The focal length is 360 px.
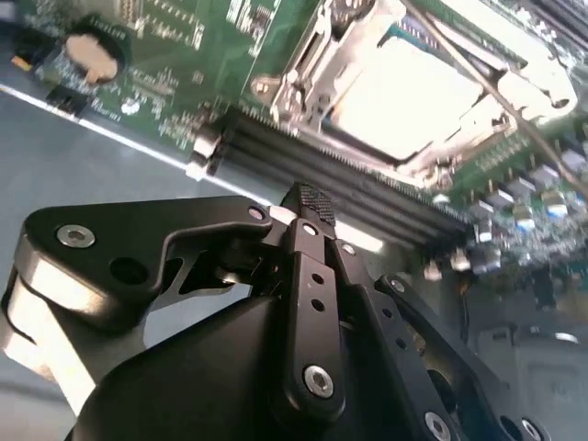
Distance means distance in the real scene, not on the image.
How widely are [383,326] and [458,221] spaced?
129mm

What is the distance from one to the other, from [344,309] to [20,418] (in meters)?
0.119

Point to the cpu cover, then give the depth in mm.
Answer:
[303, 77], 134 mm

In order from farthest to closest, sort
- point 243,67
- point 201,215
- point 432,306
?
point 432,306 > point 243,67 > point 201,215

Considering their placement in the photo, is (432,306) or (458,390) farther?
(432,306)

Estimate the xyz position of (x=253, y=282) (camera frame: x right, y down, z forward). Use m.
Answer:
(-0.012, 0.019, 0.111)

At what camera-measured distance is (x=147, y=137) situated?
0.615 ft

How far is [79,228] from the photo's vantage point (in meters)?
0.073

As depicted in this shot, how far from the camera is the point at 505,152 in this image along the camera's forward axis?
150 mm

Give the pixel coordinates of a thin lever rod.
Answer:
(501,102)

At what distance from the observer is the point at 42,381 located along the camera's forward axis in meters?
0.131

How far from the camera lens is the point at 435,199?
184 mm

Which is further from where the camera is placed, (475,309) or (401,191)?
(475,309)

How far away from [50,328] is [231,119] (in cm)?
11.3

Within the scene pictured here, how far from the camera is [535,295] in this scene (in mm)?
214

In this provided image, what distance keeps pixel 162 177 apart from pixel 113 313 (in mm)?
129

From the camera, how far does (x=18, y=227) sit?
0.490ft

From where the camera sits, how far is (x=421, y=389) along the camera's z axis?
7.1cm

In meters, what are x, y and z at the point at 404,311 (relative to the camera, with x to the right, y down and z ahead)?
(0.034, 0.028, 0.110)
